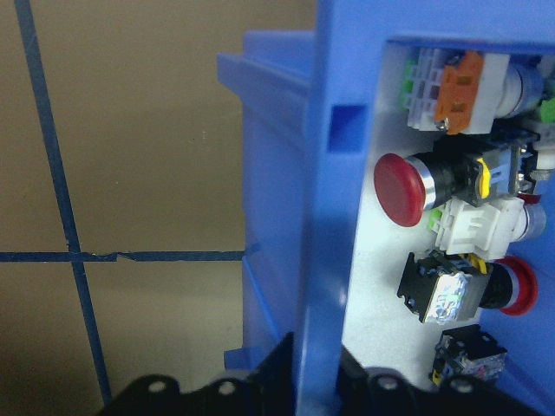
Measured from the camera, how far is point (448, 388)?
0.107 m

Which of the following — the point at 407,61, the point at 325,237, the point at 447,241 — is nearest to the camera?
the point at 325,237

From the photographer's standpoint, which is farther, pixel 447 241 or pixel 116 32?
pixel 116 32

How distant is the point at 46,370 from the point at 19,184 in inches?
8.02

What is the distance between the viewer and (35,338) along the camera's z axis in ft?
1.267

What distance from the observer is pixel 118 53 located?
285mm

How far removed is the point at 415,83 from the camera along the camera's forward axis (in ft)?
0.681

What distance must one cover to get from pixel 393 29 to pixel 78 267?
1.164ft

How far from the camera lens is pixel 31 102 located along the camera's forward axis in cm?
29.5

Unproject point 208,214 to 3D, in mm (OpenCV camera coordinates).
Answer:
(-62, 6, 342)

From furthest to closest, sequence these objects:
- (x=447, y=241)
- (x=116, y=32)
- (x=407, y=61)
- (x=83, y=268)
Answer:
(x=83, y=268) > (x=116, y=32) > (x=447, y=241) > (x=407, y=61)

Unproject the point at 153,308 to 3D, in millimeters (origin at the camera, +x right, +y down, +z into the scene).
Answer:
(-121, 95, 380)

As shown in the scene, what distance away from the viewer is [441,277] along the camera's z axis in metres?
0.238

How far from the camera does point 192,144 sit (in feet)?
1.036

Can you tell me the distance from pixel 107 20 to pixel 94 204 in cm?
14.3

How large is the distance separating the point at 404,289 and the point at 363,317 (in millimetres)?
35

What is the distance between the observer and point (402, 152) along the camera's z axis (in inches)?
9.25

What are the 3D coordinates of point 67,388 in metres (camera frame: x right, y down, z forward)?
(-0.223, 0.189, 0.416)

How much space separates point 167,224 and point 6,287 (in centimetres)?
16.2

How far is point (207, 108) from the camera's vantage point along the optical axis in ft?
1.000

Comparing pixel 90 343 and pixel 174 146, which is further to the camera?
pixel 90 343

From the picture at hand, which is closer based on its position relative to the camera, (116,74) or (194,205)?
(116,74)

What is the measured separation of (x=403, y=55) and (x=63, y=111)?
24.4 cm
